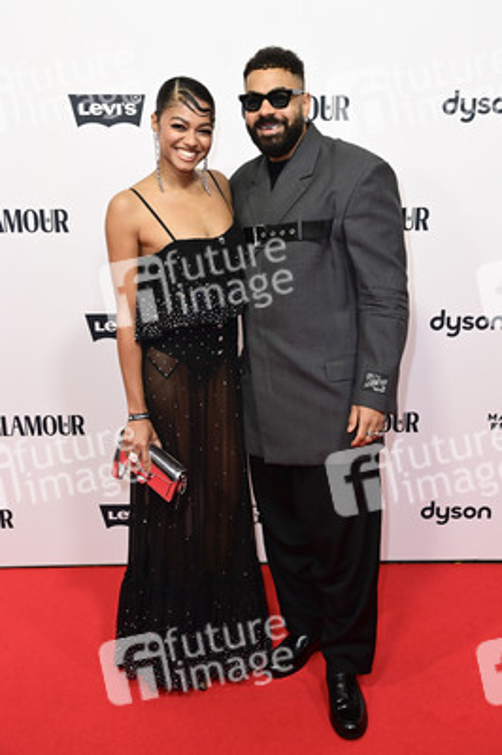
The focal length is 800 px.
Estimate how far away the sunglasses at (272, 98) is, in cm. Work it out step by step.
Opposite edges: (239, 100), (304, 92)
Real span ≈ 17.0 cm
Apparent span = √((304 - 239)² + (100 - 92)²) = 65 px
Depth = focal length × real span / apparent span = 800 × 17.0 / 65 = 209.2 cm
